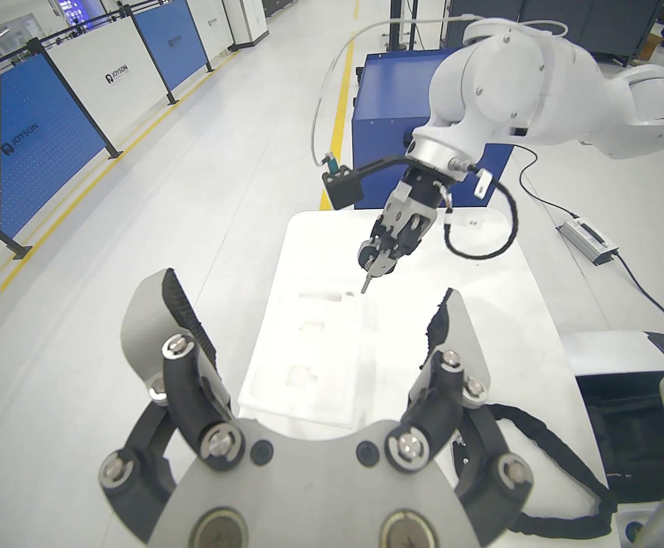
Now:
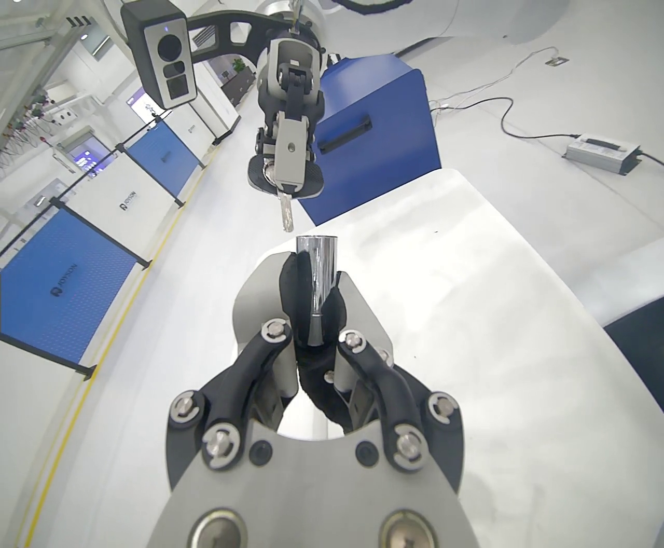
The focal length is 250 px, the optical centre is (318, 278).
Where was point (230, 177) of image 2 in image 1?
[237, 97]
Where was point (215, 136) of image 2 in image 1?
[233, 41]
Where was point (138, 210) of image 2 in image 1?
[125, 89]
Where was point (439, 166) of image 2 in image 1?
[485, 204]
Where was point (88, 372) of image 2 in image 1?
[21, 251]
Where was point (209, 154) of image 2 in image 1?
[220, 58]
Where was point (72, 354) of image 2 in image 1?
[7, 225]
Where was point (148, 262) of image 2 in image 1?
[118, 153]
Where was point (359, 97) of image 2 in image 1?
hidden
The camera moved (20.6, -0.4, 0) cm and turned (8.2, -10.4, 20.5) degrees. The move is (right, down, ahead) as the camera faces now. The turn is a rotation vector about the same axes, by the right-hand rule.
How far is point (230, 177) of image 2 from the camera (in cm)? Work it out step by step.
In image 1: (237, 97)
Lens distortion: too large to triangulate
Depth ≈ 368.1 cm
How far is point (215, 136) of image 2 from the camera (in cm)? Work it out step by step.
In image 1: (233, 41)
Lens distortion: too large to triangulate
Depth ≈ 577.9 cm
